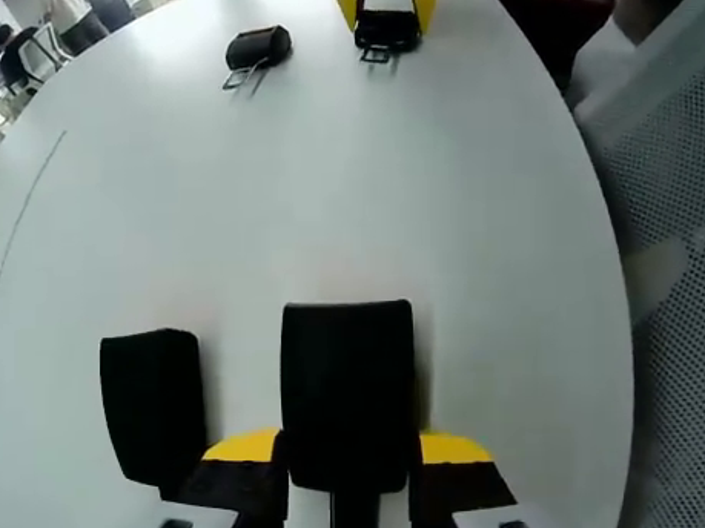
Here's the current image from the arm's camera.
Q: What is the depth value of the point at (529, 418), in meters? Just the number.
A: 0.127
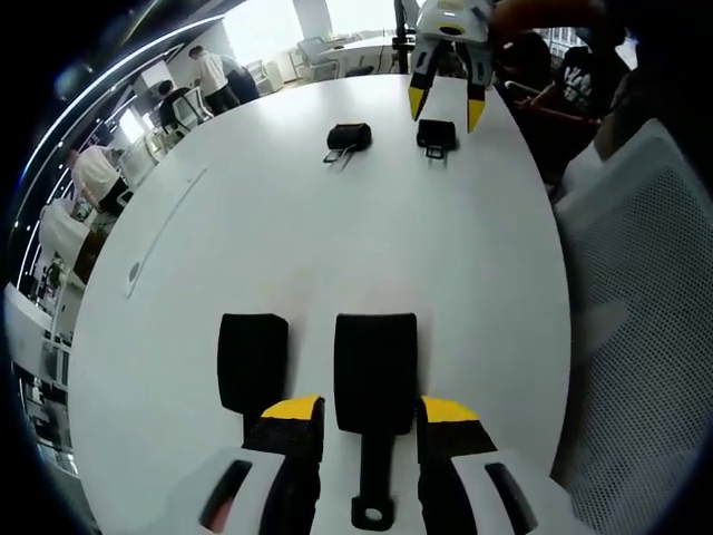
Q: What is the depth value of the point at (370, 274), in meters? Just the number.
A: 0.191
